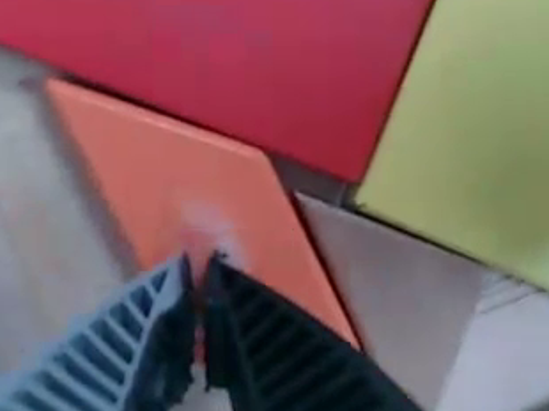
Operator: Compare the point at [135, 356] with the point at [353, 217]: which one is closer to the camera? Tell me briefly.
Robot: the point at [135, 356]
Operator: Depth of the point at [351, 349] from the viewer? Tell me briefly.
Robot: It's 10.5 centimetres away.
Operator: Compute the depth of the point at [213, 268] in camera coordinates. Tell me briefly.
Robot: Somewhere near 12.2 centimetres.
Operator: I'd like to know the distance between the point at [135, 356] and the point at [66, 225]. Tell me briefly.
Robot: 3.3 centimetres or so.
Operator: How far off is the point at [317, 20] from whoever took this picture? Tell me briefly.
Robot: I'd estimate 12.2 centimetres.
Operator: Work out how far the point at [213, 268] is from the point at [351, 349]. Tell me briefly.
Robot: roughly 2.7 centimetres
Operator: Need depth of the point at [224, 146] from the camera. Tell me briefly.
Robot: Approximately 12.3 centimetres.
